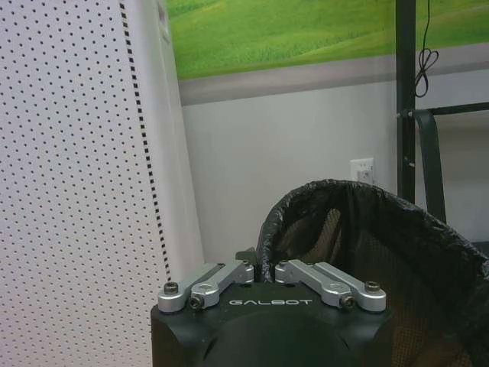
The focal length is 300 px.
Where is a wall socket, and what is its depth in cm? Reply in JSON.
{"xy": [361, 167], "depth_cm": 107.5}
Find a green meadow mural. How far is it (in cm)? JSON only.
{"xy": [221, 36], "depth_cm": 99.1}
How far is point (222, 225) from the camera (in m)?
1.132
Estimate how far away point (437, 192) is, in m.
0.820
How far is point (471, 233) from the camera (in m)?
1.140
